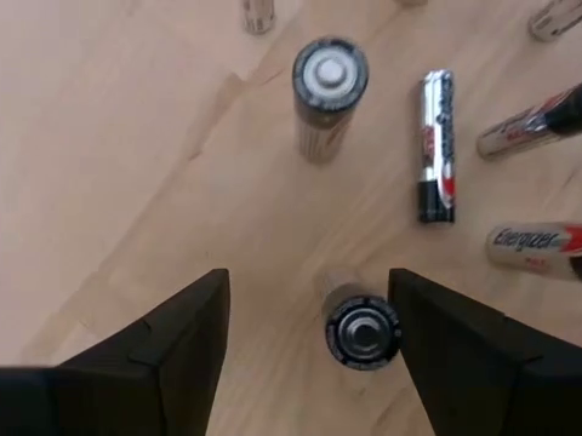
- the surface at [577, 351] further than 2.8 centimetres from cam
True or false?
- true
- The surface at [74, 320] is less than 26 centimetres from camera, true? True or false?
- true
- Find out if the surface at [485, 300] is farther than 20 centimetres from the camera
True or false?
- false
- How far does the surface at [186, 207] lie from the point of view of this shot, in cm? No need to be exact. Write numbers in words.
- twelve centimetres
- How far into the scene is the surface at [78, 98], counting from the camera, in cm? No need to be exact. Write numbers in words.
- twelve centimetres
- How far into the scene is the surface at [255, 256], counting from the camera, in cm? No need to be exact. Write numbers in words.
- twelve centimetres
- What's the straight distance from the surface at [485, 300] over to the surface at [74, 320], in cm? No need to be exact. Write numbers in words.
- twelve centimetres
